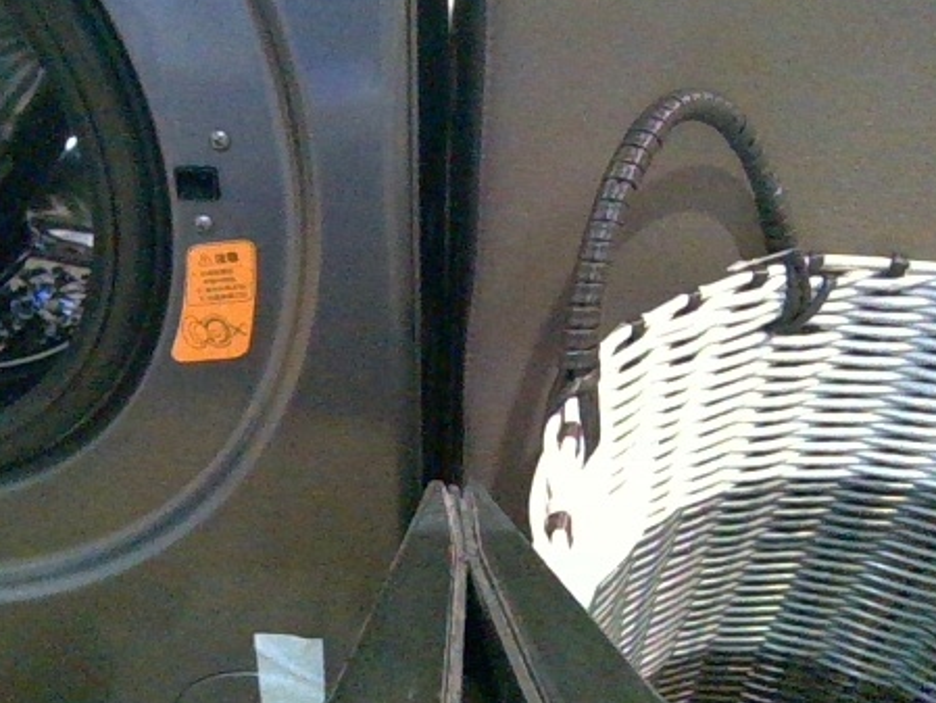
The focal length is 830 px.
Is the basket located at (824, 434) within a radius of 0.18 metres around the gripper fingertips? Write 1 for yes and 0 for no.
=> 0
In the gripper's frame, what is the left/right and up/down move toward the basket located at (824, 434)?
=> 0.206 metres right; 0.171 metres down
